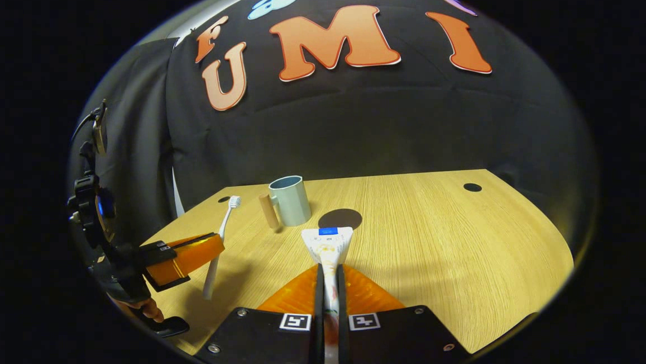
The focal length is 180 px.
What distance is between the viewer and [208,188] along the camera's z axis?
779mm

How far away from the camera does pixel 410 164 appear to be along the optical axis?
1.598 ft

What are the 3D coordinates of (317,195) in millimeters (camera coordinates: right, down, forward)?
(-14, 43, 480)

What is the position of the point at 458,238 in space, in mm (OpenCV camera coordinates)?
(219, 101, 212)

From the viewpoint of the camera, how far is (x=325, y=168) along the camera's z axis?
58.2 centimetres

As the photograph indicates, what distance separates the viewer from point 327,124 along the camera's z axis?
49.4 cm

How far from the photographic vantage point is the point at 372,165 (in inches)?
20.74

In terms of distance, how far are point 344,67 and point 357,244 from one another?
0.475 meters

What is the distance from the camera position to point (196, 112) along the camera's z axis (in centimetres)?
61.8

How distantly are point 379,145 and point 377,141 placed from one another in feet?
0.042

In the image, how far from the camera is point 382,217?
32.7 centimetres

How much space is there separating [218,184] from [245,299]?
74.9cm

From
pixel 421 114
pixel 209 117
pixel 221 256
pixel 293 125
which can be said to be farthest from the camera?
pixel 209 117

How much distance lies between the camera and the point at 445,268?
0.560 feet

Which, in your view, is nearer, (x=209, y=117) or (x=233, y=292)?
(x=233, y=292)

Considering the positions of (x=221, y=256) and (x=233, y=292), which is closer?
(x=233, y=292)

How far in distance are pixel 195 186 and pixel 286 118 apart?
0.648 m

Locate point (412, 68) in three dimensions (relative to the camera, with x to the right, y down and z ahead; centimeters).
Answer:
(22.3, -33.5, 32.4)

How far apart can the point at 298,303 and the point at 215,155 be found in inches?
32.42

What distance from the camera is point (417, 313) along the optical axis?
0.171ft

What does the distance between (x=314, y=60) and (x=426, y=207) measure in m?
0.509

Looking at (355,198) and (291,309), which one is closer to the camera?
(291,309)

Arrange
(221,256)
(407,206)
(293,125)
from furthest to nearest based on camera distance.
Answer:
(293,125) > (407,206) > (221,256)
